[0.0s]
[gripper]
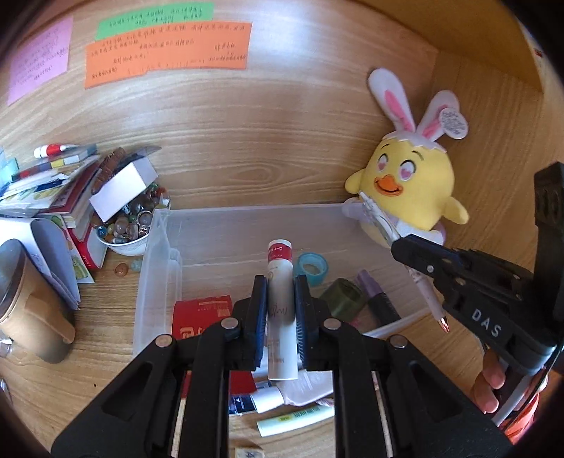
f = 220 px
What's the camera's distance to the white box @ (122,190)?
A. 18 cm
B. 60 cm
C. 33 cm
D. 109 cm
A
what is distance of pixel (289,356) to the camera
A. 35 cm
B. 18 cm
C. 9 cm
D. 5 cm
C
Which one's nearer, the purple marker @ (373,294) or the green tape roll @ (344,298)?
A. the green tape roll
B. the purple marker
A
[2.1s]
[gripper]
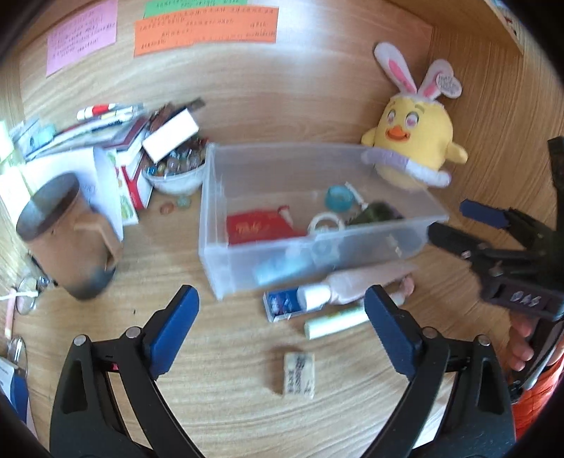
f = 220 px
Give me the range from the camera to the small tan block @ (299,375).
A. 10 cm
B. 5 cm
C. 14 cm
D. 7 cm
C
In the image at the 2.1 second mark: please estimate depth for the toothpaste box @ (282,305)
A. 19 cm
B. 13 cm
A
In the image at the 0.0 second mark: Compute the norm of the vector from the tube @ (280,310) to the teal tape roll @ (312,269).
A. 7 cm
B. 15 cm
B
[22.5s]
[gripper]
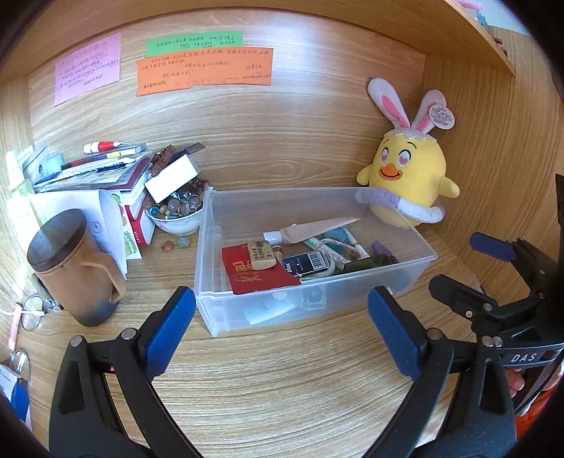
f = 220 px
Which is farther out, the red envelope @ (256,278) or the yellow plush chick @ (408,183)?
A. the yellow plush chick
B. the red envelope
A
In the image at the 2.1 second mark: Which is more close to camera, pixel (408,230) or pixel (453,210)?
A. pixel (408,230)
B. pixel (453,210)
A
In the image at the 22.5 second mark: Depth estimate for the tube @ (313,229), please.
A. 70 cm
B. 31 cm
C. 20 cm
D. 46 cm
B
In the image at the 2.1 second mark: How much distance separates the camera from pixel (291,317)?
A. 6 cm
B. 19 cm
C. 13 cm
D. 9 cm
B
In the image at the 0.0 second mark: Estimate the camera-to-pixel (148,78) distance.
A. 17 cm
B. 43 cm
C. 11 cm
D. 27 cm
A
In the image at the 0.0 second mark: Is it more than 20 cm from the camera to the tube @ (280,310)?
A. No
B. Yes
A
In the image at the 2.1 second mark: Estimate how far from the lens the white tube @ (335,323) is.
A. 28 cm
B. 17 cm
B
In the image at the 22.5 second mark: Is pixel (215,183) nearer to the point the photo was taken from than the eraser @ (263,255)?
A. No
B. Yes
A
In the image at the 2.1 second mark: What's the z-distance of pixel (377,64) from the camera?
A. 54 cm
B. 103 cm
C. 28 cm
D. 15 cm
C
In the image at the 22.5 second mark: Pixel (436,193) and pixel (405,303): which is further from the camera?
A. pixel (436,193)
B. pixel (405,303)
A
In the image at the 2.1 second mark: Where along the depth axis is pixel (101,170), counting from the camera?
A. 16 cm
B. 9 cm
A
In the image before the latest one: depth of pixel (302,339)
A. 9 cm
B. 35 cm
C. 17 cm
C
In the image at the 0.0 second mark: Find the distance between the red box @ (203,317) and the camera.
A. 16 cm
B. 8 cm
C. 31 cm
A
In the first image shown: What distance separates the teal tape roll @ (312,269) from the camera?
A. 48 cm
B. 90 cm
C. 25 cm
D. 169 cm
C
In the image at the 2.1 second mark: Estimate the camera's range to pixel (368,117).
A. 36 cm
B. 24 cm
A
